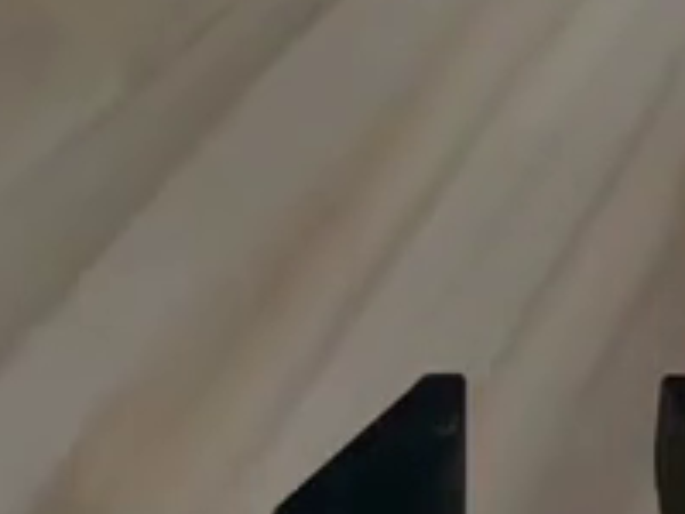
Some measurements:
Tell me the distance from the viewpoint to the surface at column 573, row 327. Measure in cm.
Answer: 29.6 cm
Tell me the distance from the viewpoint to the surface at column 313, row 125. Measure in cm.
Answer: 29.9 cm
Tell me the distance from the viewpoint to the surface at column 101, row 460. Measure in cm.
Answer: 24.8 cm
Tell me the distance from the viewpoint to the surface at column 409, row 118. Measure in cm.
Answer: 30.9 cm
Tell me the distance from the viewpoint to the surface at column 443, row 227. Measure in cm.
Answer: 29.7 cm
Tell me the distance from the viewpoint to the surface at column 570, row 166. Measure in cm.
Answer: 31.9 cm
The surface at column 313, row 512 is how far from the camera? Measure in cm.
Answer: 7.6 cm
